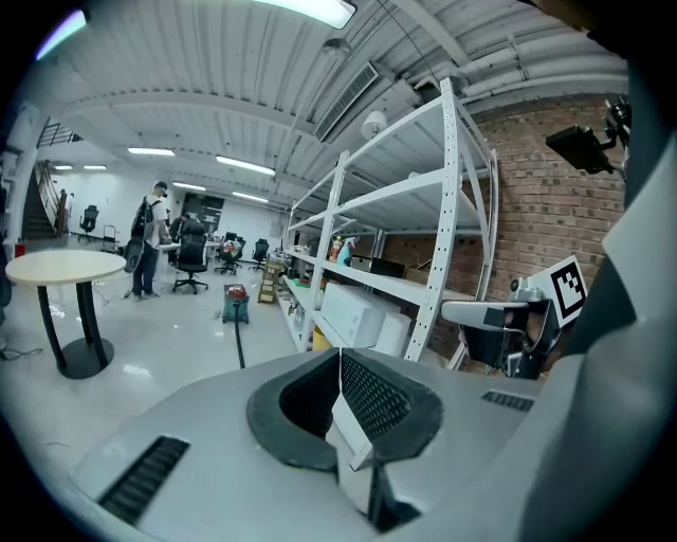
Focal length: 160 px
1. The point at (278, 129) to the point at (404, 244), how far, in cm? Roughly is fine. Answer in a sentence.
Between the point at (278, 129) and the point at (404, 244), the distance is 266 cm.
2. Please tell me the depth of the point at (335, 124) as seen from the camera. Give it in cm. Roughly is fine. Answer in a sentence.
Relative to the camera, the point at (335, 124) sits at a depth of 154 cm.
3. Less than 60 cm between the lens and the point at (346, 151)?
nope
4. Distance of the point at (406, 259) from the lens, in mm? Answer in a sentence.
From the lens, the point at (406, 259) is about 1371 mm away.
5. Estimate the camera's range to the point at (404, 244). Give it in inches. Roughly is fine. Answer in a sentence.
Measured from the camera, the point at (404, 244) is 56 in away.
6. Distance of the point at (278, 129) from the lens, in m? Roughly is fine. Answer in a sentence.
From the viewpoint of this photo, the point at (278, 129) is 2.01 m away.
